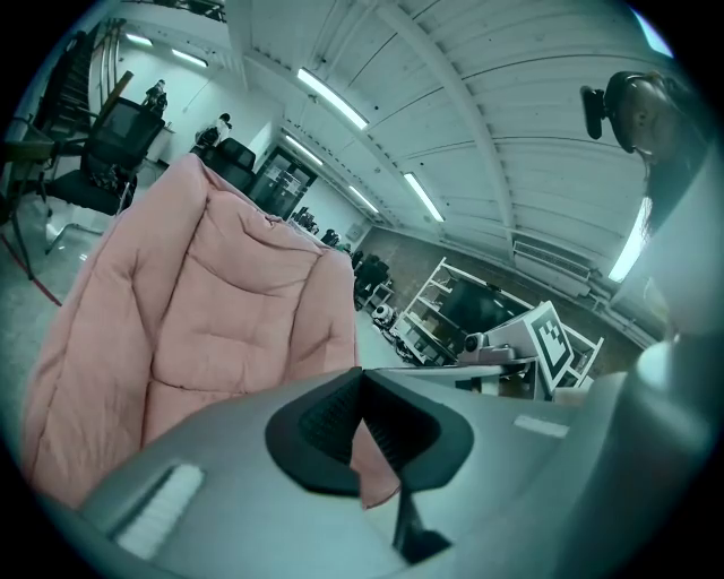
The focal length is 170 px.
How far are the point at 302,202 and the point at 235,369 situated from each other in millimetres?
5322

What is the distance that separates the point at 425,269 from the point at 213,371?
472.4cm

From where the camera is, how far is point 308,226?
437.7cm

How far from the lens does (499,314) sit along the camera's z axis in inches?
91.03

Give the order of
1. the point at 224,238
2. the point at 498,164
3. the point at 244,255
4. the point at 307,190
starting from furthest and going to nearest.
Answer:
the point at 307,190, the point at 498,164, the point at 244,255, the point at 224,238

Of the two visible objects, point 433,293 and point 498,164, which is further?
point 433,293

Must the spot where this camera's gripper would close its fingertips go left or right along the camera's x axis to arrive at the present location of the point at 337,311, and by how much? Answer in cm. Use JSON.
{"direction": "left", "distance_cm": 8.2}

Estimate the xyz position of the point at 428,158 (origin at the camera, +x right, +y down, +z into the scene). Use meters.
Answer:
(1.143, -2.217, 2.415)

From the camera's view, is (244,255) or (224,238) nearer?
(224,238)

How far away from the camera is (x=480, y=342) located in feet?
0.507

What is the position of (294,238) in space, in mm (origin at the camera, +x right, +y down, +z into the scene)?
(-211, -159, 511)

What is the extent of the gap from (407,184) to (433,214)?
2.952ft

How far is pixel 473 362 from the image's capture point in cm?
15.0

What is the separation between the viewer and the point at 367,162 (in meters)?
3.589

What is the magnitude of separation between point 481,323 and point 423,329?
42.70 inches

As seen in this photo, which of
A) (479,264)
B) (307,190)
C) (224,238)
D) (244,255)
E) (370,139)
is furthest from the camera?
(307,190)

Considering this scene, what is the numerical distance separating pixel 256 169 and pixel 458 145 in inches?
211.55

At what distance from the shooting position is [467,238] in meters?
3.777

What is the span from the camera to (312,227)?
4.493 metres

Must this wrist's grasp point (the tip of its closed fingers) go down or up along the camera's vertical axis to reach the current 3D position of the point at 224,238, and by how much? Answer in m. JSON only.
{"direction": "up", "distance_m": 0.180}

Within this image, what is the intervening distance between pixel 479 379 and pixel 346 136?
4.465m

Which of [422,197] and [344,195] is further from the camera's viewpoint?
[344,195]

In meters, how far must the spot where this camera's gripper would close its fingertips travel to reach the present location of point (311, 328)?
0.433

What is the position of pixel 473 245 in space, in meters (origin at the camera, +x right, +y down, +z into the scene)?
(2.867, -1.081, 3.867)

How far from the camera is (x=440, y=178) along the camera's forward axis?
266.2 centimetres

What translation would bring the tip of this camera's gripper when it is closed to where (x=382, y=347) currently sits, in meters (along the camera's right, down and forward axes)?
(0.379, 1.020, 2.853)

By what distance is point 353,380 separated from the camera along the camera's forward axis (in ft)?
0.310
